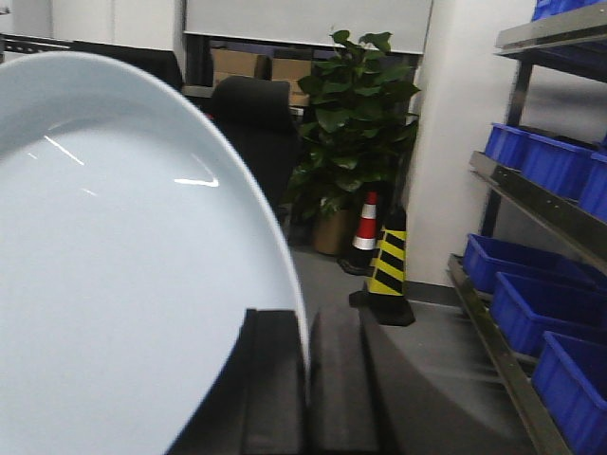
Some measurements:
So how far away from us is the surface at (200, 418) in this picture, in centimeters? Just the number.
7.2
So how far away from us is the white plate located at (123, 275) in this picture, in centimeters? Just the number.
15.8
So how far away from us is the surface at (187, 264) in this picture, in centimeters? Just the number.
15.4
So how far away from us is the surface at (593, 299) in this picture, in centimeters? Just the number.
174.3
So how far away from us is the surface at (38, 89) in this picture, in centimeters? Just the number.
16.3
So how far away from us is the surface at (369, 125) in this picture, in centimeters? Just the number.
263.0
